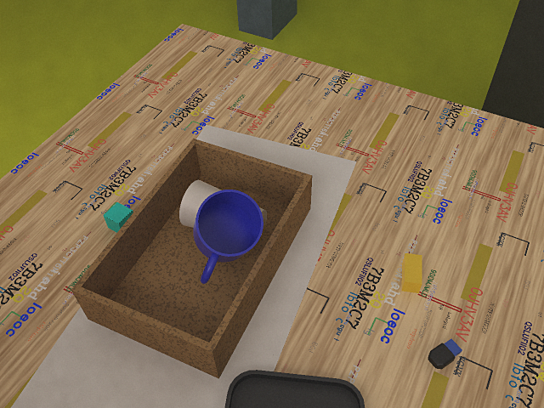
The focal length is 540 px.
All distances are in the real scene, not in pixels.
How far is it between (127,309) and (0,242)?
0.297m

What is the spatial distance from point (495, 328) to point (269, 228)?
1.118 feet

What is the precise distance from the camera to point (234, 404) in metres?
0.639

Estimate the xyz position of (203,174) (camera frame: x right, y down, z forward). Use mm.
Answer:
(-112, -48, 880)

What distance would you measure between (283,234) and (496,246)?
0.317 meters

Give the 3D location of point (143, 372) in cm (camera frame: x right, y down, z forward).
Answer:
(-16.1, 21.1, 67.0)

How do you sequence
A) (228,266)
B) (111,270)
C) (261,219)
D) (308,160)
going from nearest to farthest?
(261,219)
(111,270)
(228,266)
(308,160)

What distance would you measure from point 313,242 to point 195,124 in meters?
0.336

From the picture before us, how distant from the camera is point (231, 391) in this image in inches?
25.10

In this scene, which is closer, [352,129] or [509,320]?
[509,320]

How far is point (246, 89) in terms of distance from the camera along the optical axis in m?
1.036

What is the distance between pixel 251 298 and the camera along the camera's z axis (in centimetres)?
68.4

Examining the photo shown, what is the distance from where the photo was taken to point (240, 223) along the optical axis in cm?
73.7

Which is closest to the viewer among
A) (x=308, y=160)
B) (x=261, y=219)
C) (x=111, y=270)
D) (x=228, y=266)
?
(x=261, y=219)

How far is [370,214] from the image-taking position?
32.57 inches

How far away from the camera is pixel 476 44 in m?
2.548

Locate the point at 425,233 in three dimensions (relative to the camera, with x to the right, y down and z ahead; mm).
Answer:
(229, 44, 801)

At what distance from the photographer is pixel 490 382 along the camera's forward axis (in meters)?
0.653

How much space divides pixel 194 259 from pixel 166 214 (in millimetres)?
89

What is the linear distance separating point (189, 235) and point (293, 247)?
0.518ft

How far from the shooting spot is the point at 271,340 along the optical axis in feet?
2.278

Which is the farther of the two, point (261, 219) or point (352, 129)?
point (352, 129)

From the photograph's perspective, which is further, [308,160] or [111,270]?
[308,160]
